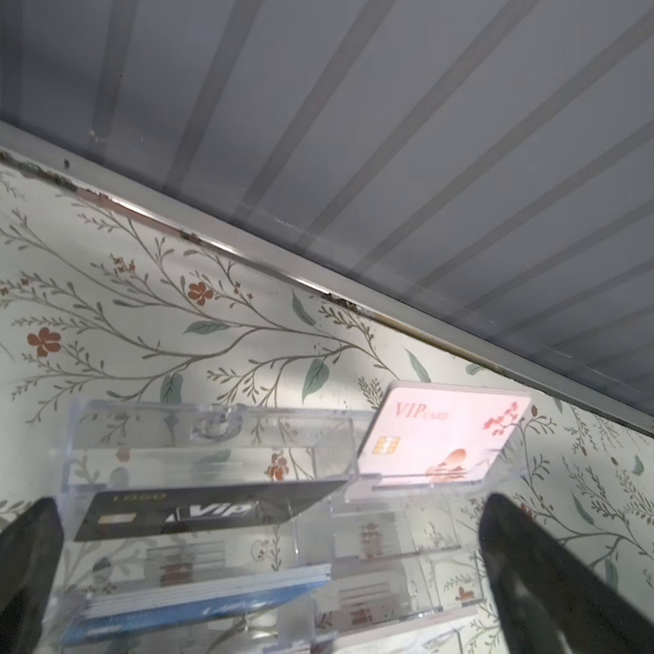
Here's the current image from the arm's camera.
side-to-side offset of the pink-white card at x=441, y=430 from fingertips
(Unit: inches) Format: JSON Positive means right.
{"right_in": 3.0}

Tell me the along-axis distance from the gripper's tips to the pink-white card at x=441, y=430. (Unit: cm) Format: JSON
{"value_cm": 7.3}

